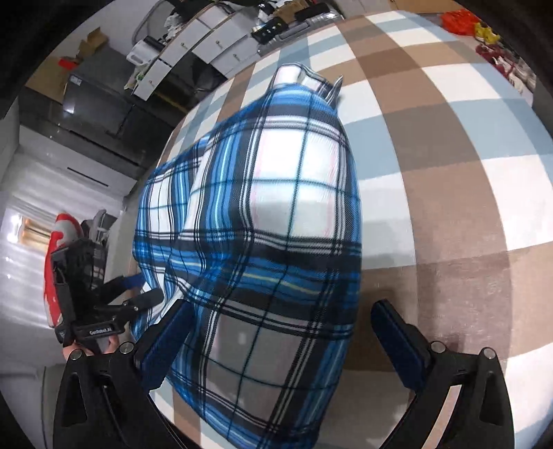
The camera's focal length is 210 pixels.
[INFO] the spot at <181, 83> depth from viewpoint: 1.38 m
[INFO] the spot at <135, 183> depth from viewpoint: 2.33 m
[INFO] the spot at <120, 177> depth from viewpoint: 2.14 m
